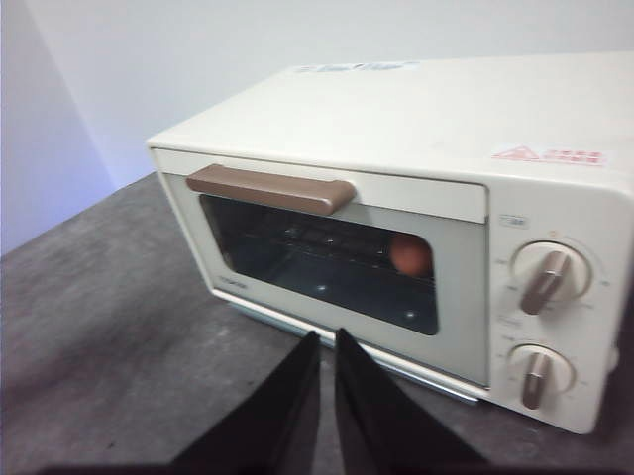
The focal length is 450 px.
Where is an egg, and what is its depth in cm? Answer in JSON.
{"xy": [410, 251], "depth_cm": 30.0}
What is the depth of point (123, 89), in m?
0.933
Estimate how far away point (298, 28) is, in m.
0.660
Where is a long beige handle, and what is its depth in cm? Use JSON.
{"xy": [315, 197], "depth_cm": 26.3}
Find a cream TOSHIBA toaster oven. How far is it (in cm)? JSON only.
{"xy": [434, 208], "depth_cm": 25.0}
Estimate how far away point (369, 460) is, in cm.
7.5
